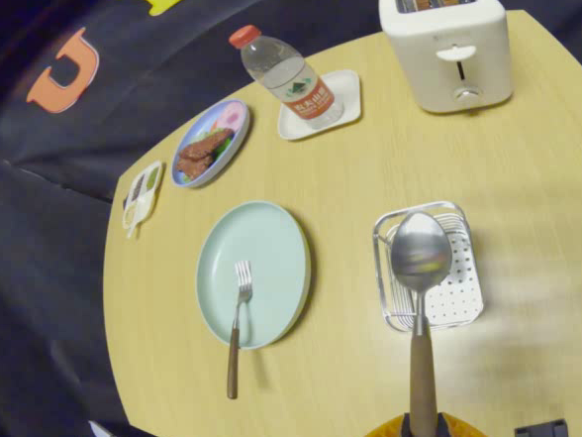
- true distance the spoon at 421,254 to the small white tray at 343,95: 38.0 cm.
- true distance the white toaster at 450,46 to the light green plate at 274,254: 33.8 cm.
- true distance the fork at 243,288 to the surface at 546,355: 37.4 cm.
